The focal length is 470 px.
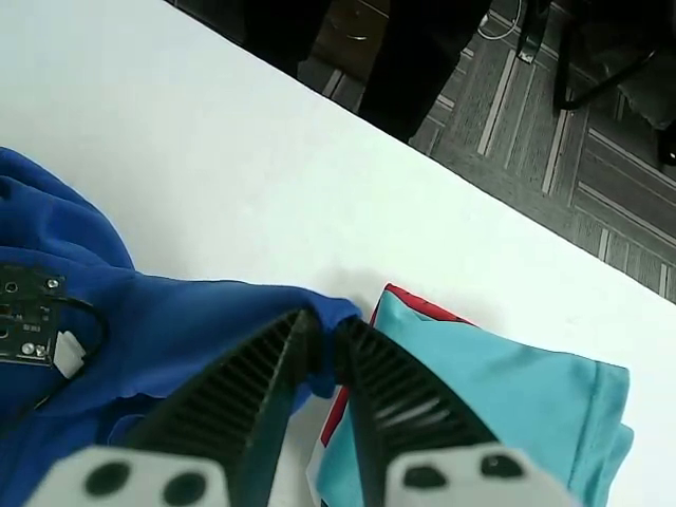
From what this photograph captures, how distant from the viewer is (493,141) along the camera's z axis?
1.380 metres

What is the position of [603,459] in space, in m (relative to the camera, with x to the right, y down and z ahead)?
(0.150, 0.121, 0.280)

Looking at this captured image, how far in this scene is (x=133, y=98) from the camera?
0.353 metres

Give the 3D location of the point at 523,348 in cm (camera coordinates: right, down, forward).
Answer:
(11.0, 5.9, 29.9)

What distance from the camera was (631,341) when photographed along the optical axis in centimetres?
41.9

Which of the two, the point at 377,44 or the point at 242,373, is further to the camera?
the point at 377,44

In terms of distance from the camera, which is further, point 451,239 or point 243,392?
point 451,239

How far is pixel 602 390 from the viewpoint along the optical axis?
28.7cm

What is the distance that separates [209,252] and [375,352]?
246 mm

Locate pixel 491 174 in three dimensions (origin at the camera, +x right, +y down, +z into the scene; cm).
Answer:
(40.2, -22.2, 133.8)

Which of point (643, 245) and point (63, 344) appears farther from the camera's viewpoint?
point (643, 245)

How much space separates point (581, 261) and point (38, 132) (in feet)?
1.456

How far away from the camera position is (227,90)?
0.379m

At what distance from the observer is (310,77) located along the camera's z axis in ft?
4.023

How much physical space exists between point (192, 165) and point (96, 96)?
83 millimetres

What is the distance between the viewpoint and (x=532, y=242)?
422 millimetres

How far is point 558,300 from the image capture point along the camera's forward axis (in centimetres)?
41.0

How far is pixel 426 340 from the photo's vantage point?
28.5cm

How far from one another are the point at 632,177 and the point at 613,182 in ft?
0.274

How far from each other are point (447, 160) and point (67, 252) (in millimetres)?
1148

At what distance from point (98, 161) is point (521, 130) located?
52.30 inches

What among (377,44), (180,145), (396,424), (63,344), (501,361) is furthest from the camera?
(377,44)

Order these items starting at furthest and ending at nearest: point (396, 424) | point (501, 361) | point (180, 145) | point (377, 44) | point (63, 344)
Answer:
point (377, 44) → point (180, 145) → point (501, 361) → point (63, 344) → point (396, 424)
